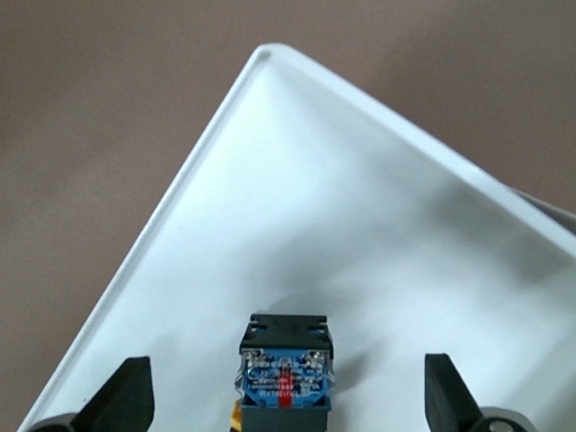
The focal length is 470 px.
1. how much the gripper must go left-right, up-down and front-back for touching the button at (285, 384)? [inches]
left: 0.1 inches, then down: 0.5 inches, then forward: 0.2 inches
